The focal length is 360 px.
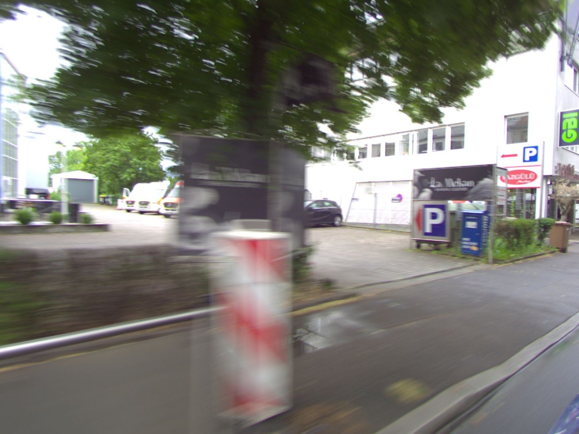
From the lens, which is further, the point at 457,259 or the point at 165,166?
the point at 457,259

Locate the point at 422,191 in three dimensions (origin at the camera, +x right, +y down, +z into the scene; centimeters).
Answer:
(409, -77, 1109)

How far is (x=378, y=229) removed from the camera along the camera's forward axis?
17988 millimetres

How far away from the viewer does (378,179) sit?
86.4 ft

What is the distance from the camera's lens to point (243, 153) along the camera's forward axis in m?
4.66

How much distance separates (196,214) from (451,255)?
8072 millimetres

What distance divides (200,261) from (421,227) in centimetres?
809

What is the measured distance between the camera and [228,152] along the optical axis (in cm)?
463

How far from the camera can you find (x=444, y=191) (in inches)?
415

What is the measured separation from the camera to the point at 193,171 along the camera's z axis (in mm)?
4591

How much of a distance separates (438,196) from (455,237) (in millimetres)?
1250

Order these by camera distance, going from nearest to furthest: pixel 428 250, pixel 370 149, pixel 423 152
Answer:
pixel 428 250 → pixel 423 152 → pixel 370 149

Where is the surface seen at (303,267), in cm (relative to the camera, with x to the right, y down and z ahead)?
(29, 101, 755)

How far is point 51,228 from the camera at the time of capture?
1263cm

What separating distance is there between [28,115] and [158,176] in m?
1.97

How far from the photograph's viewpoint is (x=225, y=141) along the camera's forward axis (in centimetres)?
458

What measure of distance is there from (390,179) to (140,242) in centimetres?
2346

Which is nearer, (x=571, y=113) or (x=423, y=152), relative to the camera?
(x=571, y=113)

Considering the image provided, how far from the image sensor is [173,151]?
4.48 meters

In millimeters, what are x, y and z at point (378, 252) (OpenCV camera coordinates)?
(2609, 995, 10572)

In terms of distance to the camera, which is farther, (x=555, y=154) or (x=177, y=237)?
(x=555, y=154)

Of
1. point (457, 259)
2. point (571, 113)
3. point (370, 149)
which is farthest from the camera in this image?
point (370, 149)

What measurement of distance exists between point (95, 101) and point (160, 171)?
3.44 feet
